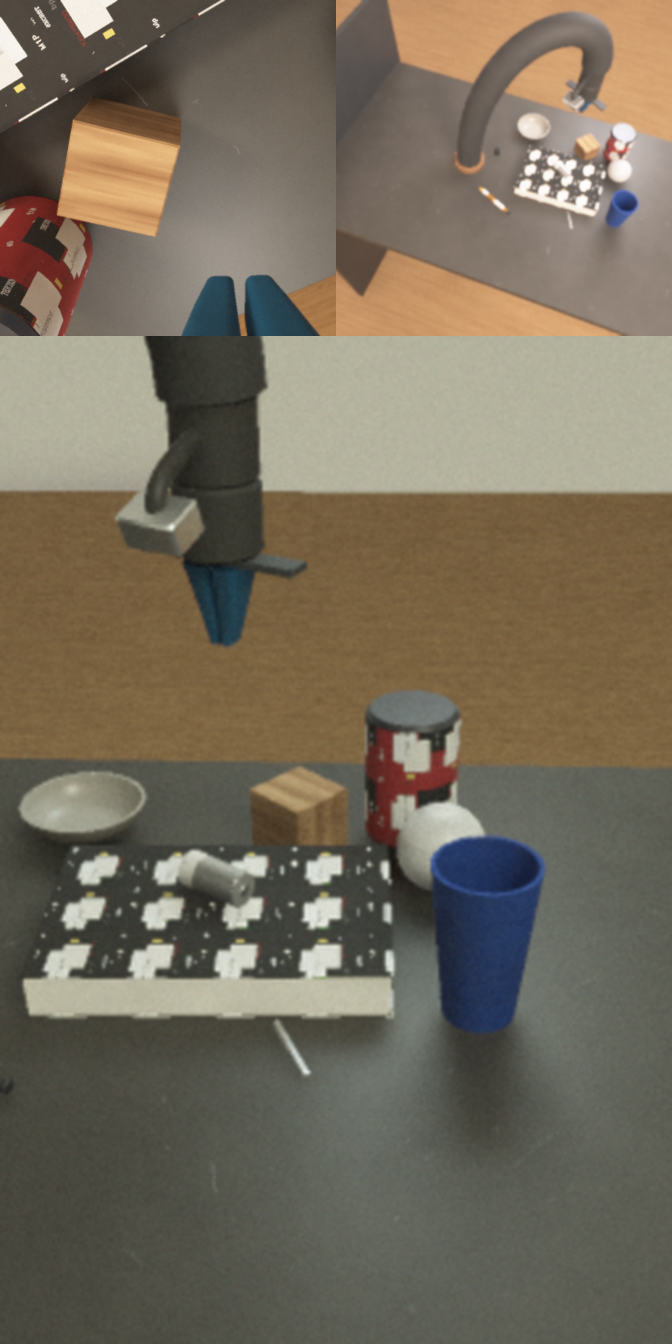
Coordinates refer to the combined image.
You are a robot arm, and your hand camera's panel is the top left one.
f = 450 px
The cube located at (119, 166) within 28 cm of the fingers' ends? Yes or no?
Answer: yes
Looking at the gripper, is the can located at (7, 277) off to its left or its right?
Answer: Left for the can located at (7, 277).
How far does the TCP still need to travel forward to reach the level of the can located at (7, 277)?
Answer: 8.3 cm more.
